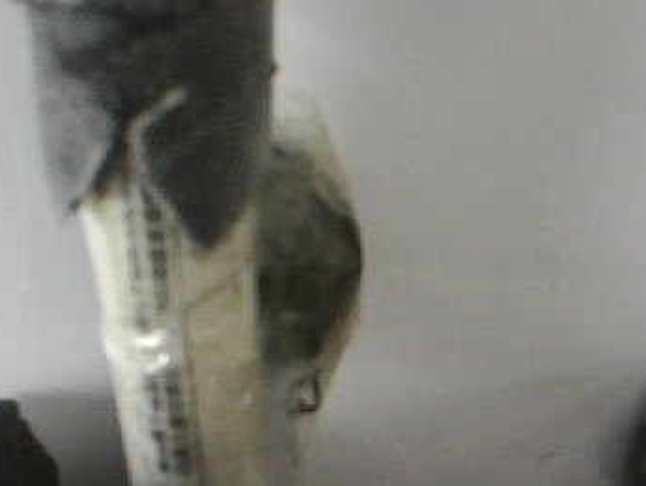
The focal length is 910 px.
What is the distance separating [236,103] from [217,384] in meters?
0.029

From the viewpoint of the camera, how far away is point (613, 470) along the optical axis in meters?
0.122

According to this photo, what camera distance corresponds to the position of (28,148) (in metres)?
0.109

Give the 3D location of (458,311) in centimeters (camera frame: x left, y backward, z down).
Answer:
(-1.7, -11.4, 0.9)

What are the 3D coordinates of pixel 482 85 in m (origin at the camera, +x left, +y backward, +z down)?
(-0.018, -0.103, -0.018)

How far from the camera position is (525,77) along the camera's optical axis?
0.103 metres

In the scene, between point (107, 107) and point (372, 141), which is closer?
point (107, 107)

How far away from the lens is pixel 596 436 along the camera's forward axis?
0.120m

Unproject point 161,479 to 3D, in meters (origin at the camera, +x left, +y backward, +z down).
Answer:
(0.017, -0.094, 0.024)

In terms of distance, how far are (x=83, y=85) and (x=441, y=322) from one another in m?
0.058

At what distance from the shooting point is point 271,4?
0.253 ft

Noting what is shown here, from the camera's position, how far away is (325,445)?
123 millimetres

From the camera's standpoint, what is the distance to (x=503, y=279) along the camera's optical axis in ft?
0.368

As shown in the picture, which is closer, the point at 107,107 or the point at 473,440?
the point at 107,107

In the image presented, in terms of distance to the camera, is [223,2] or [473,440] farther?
[473,440]

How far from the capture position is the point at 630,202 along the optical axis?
0.107 metres

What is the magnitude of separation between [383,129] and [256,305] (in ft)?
0.088

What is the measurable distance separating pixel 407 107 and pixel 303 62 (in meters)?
0.013

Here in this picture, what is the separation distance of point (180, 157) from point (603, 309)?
0.201ft

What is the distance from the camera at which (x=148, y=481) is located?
9.5cm
